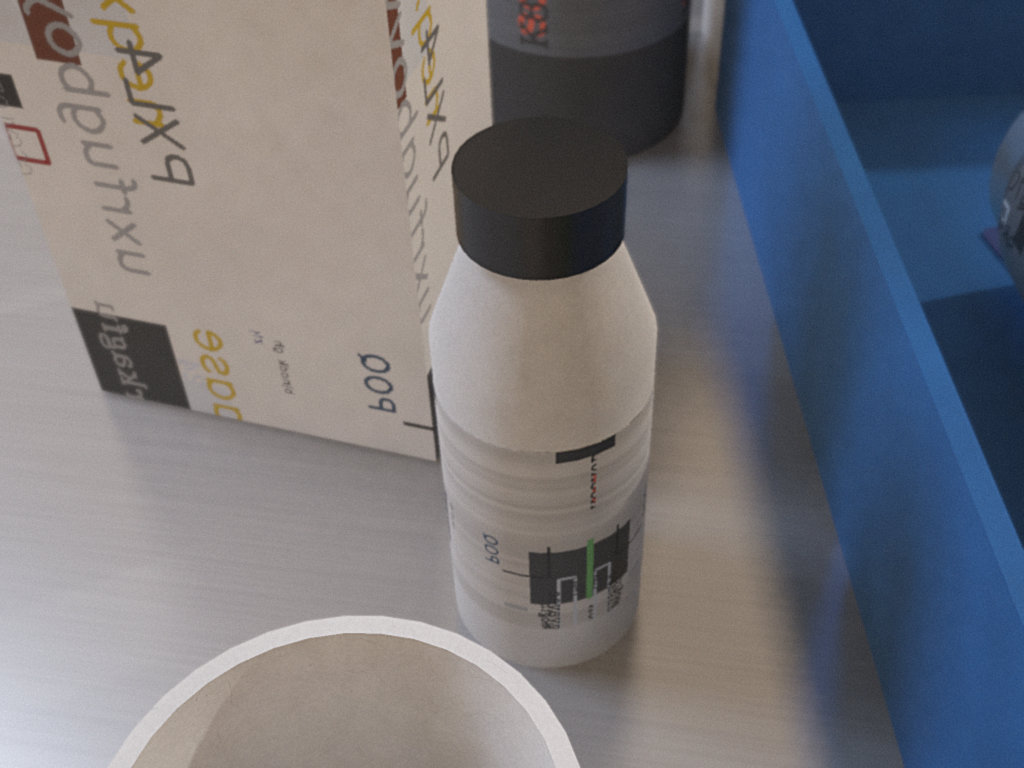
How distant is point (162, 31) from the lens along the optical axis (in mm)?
254

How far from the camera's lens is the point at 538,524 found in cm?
24.3

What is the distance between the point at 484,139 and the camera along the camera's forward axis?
21.7 cm

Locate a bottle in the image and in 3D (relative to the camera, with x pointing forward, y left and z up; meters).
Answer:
[544, 392], at (0.220, -0.006, -0.002)

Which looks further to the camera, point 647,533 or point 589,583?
point 647,533

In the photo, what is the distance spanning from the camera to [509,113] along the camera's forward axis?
41.5cm

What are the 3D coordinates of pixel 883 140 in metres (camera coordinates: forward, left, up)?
(0.418, -0.125, 0.082)

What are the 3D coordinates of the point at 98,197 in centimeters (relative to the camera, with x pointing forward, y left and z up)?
(29.3, 9.7, 4.4)

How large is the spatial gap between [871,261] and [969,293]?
0.112m

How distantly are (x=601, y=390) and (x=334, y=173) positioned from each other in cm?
8.4

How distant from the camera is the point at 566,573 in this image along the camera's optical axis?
0.255 meters

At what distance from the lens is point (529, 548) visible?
24.9 cm

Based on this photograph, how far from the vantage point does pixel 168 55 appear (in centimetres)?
25.8

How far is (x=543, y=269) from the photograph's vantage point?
0.207 metres

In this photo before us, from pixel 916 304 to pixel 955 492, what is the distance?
0.045 metres

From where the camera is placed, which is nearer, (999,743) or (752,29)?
(999,743)

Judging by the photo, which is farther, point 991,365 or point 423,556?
point 991,365

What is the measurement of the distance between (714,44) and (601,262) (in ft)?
0.886
